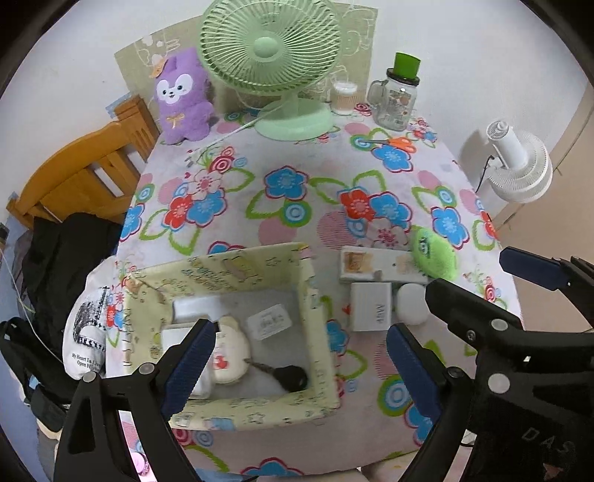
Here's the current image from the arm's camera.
Estimate how far from the lens the small white packet seen at (268, 320) is.
It's about 22.1 centimeters away.
Depth to the black key seen at (290, 376), please.
I'd estimate 23.4 centimeters.
Say which is more distant from the camera: the cotton-swab tub seen at (343, 96) or the green brush seen at (436, 252).
The cotton-swab tub, it's more distant.
Which of the surface at (431, 167) and the small white box seen at (371, 305) is the camera farther from?
The more distant is the surface at (431, 167).
For the log: distance between the green brush seen at (436, 252) and the small white packet seen at (268, 320)?
roughly 24.5 centimeters
